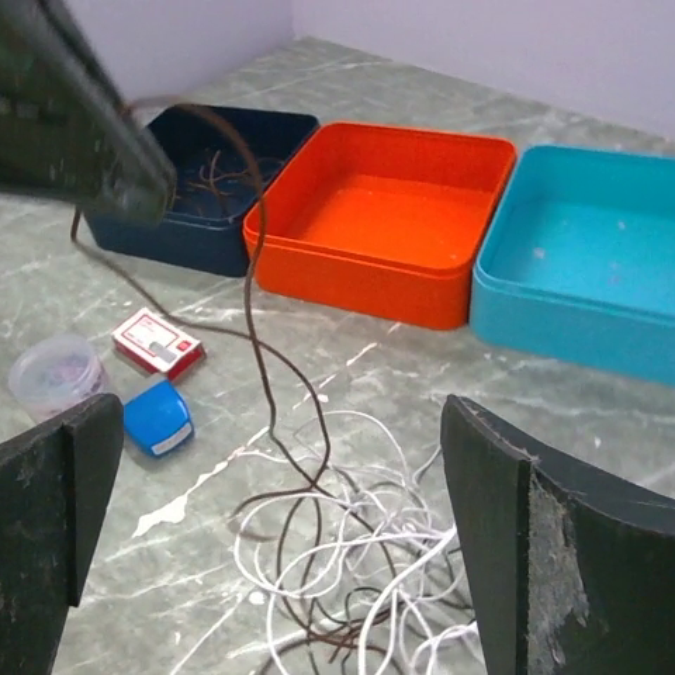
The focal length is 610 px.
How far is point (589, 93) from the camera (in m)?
0.634
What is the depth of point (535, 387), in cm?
41.0
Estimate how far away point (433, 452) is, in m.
0.387
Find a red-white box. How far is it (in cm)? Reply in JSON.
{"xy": [158, 346], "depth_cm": 46.4}
